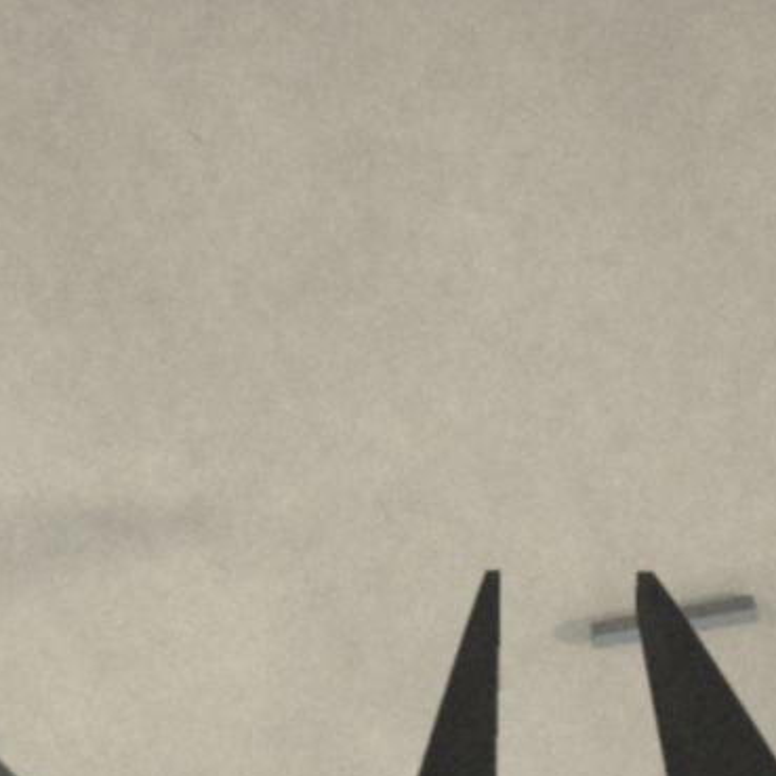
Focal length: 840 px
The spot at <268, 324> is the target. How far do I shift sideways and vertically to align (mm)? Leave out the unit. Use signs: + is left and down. [71, -32]
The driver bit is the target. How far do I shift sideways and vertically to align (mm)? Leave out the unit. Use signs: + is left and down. [-39, 44]
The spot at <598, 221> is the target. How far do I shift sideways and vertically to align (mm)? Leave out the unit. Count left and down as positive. [-10, -58]
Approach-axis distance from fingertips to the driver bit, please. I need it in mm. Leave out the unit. 58
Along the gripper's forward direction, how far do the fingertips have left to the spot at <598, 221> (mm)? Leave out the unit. 68
